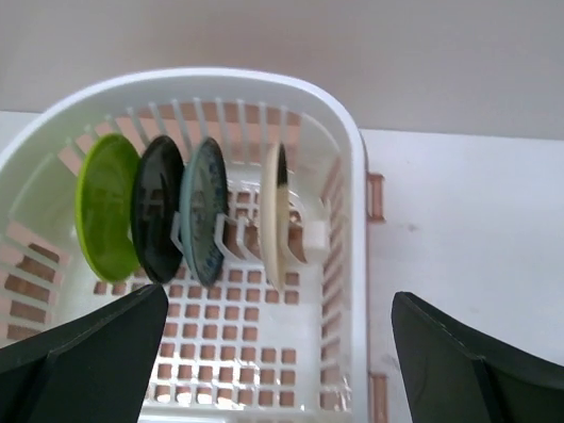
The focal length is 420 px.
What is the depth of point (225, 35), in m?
0.434
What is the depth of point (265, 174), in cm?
36.4
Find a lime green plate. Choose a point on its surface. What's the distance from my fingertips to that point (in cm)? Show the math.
Where the fingertips would meet: at (276, 296), depth ≈ 14.9 cm
Lime green plate: at (108, 172), depth ≈ 39.8 cm
Ahead = object depth - fingertip depth = 39.8 - 14.9 = 24.9 cm
Right of the fingertips ≈ -17.1 cm
Down from the fingertips ≈ -9.1 cm
Straight-line distance = sqrt(ahead^2 + right^2 + down^2) = sqrt(24.9^2 + (-17.1)^2 + (-9.1)^2) = 31.5 cm
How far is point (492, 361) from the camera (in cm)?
8.2
